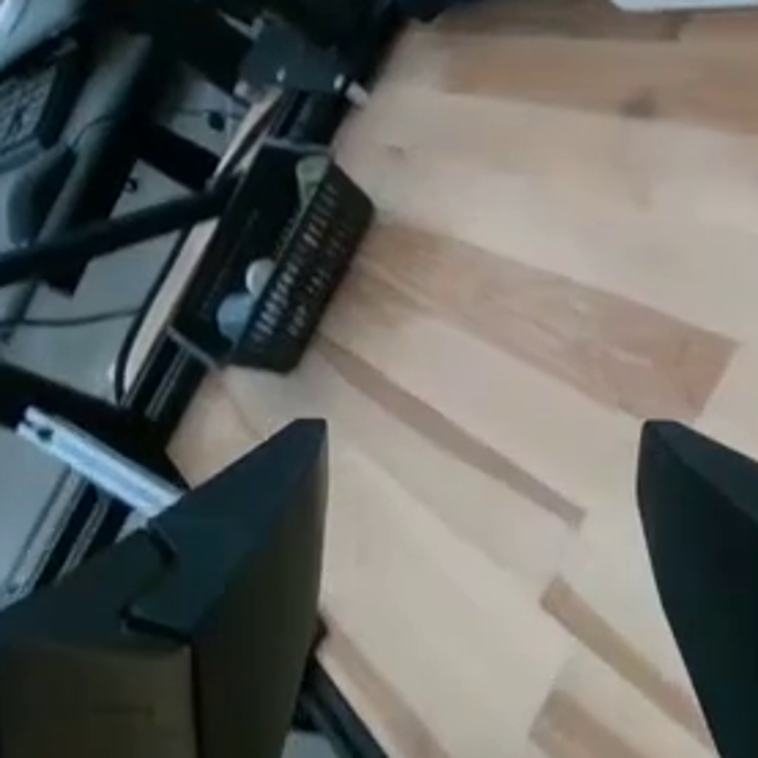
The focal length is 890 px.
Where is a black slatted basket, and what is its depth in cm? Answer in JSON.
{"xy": [299, 231], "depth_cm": 55.9}
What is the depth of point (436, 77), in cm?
60.8
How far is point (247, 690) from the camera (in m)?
0.074
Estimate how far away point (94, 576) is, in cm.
6.8
